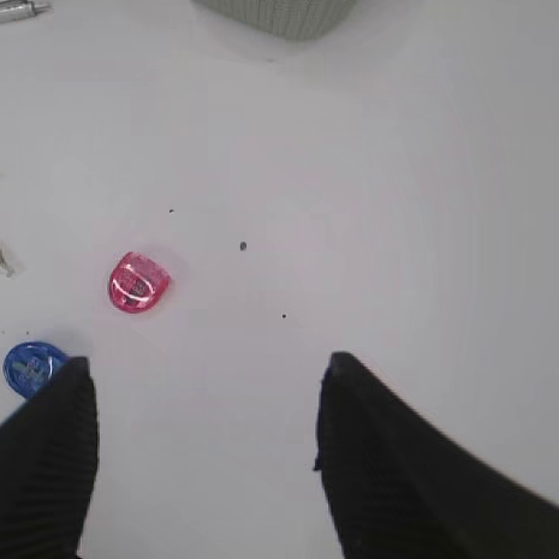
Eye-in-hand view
Operator: Relative to my gripper, is the red pencil sharpener on the left or the right? Answer in a sentence.
Robot: I'd say left.
Operator: How far is the red pencil sharpener in front of your fingers, counting only the direction they point? Tell me briefly.
Robot: 26.1cm along the approach axis.
